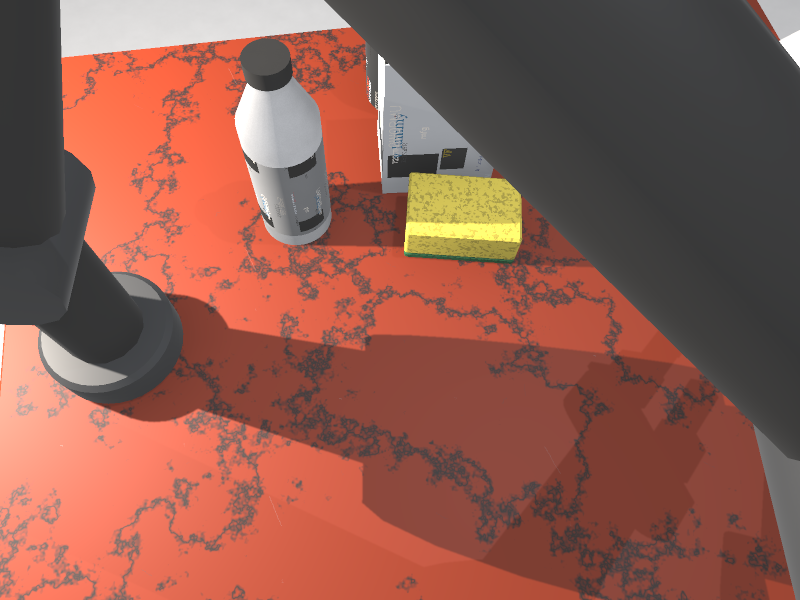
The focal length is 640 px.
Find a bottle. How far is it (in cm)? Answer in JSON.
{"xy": [283, 145], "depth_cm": 41.6}
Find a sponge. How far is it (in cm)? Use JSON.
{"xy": [462, 218], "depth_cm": 50.1}
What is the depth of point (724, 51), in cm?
10.6
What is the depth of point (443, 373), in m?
0.487
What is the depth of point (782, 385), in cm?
13.3
